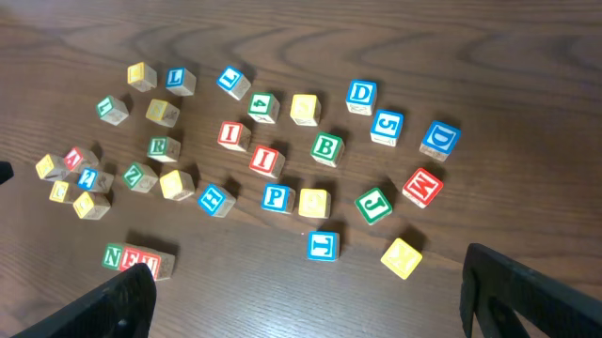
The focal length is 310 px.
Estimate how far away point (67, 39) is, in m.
0.584
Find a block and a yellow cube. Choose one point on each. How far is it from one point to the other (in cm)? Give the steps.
Block: at (423, 187), depth ~ 31.5 cm
Yellow cube: at (402, 258), depth ~ 30.6 cm
Gap across the image ~ 7.6 cm
Depth gap = 31.5 - 30.6 = 0.9 cm
Total distance = sqrt(gap across the image**2 + depth gap**2) = sqrt(7.6**2 + 0.9**2) = 7.7 cm
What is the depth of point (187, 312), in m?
0.388
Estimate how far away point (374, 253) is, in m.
0.342
